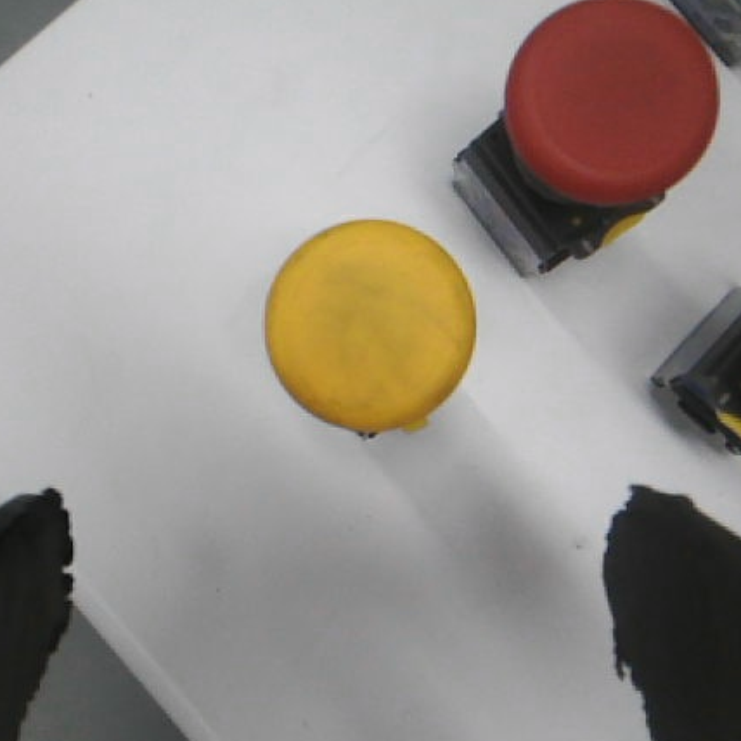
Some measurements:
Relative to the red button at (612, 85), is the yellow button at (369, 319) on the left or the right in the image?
left
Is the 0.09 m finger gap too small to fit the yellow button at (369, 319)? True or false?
False
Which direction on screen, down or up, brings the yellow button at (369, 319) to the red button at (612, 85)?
up
